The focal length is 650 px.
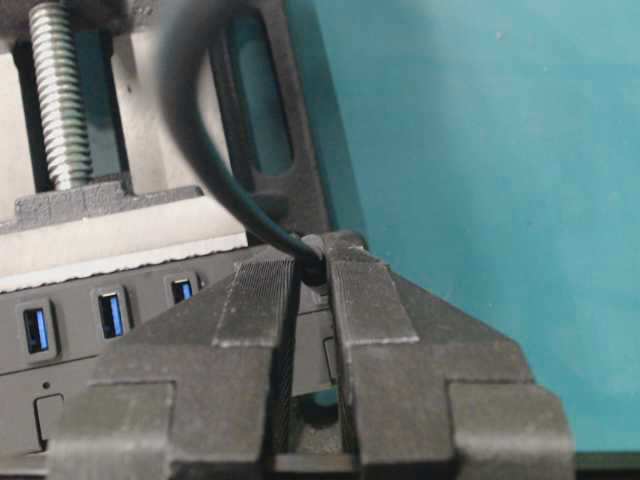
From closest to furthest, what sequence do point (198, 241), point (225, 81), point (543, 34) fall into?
point (198, 241) < point (225, 81) < point (543, 34)

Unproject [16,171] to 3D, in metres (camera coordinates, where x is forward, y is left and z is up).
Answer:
(0.216, 0.100, 0.026)

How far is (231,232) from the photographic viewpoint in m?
0.19

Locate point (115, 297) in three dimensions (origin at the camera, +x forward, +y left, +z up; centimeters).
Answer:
(18.6, 5.8, -1.4)

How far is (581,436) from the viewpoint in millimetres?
243

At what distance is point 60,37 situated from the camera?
0.689ft

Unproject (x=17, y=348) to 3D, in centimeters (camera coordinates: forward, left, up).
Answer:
(18.1, 8.3, -2.8)

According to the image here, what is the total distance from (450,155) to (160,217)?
0.12m

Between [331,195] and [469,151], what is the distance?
58 millimetres

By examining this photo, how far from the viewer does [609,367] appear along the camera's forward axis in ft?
0.81

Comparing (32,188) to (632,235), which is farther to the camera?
(632,235)

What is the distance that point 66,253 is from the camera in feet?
0.61

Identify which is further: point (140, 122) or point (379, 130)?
point (379, 130)

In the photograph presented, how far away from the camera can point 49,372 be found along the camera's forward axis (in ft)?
0.59

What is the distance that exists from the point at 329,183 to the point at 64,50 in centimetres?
10.4

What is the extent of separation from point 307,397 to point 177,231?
3.27 inches

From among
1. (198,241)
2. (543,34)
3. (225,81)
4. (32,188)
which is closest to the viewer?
(198,241)

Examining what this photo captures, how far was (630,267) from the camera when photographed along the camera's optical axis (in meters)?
0.25

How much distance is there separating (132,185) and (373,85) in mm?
104

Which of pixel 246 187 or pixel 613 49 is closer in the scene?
pixel 246 187

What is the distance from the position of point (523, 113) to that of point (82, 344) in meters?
0.19

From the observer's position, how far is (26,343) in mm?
180

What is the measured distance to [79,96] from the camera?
209mm
